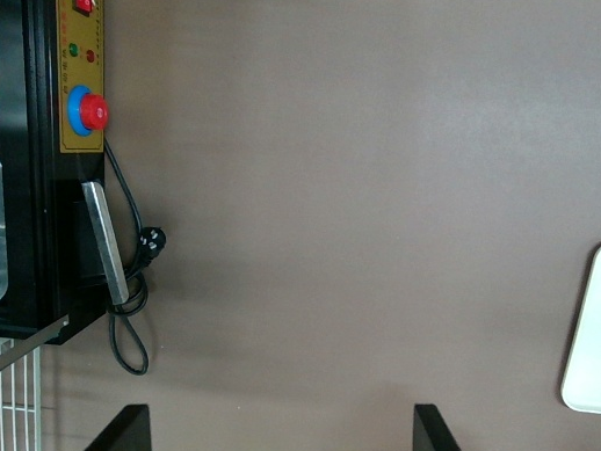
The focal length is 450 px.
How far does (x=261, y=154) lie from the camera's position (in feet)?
1.94

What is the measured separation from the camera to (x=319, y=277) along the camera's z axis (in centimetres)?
61.3

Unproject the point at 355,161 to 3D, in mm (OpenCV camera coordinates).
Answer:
(72, -82, 582)

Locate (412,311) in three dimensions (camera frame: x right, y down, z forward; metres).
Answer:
(0.155, 0.119, 0.609)

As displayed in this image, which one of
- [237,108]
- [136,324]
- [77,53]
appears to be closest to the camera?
[77,53]

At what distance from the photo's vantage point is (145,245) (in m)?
0.59

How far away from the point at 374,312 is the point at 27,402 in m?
0.53

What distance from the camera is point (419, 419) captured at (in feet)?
0.40

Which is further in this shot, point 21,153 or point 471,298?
point 471,298

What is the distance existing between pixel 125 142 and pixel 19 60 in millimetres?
163

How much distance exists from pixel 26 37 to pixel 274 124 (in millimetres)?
266

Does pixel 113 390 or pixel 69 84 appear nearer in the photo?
pixel 69 84

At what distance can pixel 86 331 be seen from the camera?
0.66 m

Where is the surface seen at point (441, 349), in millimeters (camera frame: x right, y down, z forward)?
(199, 175, 614)

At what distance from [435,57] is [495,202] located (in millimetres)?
198

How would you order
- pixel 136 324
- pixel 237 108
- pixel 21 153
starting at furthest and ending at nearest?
pixel 136 324 > pixel 237 108 > pixel 21 153

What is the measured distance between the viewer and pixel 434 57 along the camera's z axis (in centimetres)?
55.3

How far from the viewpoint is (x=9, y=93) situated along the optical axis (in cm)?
45.6

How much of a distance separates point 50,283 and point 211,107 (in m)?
0.28

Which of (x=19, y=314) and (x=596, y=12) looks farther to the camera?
(x=596, y=12)

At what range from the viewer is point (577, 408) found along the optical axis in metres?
0.61

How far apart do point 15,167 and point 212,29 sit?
0.903 feet

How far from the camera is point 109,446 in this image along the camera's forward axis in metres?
0.11
